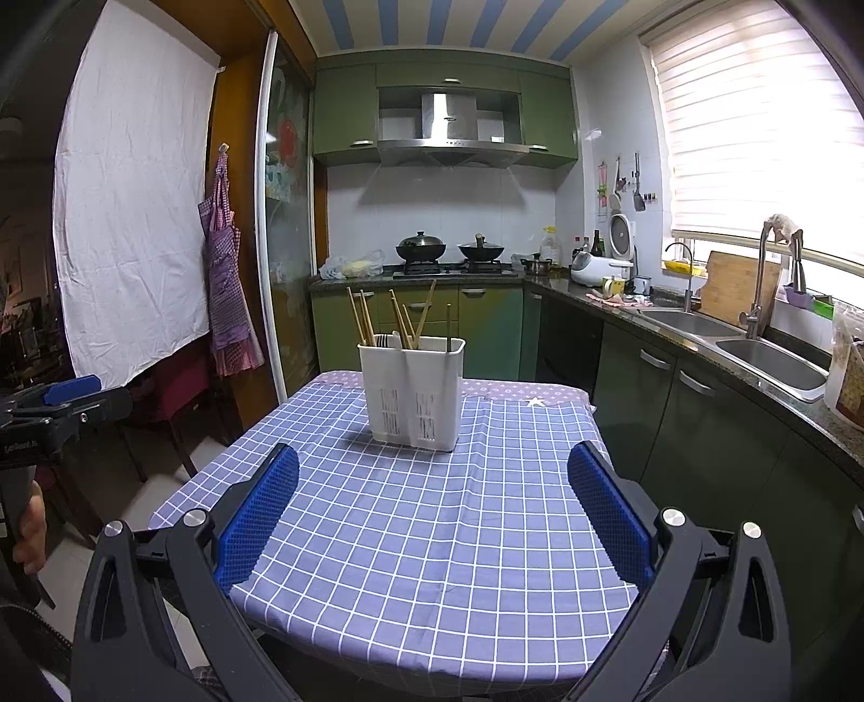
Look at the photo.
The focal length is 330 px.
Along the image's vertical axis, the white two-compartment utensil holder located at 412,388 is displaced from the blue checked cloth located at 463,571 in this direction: up.
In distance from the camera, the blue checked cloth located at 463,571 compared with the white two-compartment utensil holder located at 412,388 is closer.
